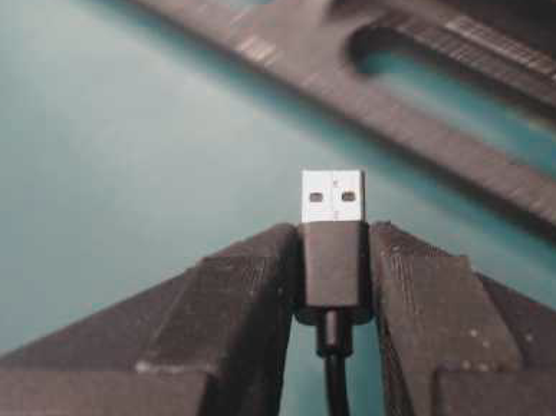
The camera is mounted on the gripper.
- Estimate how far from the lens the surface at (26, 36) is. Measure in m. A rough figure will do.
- Approximately 0.25 m
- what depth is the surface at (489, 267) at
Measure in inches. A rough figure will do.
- Approximately 8 in
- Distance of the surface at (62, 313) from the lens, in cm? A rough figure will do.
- Approximately 20 cm
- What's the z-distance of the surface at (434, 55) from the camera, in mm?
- Approximately 227 mm
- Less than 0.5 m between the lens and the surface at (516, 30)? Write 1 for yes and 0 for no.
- 1
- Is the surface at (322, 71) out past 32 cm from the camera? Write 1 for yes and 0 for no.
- 0
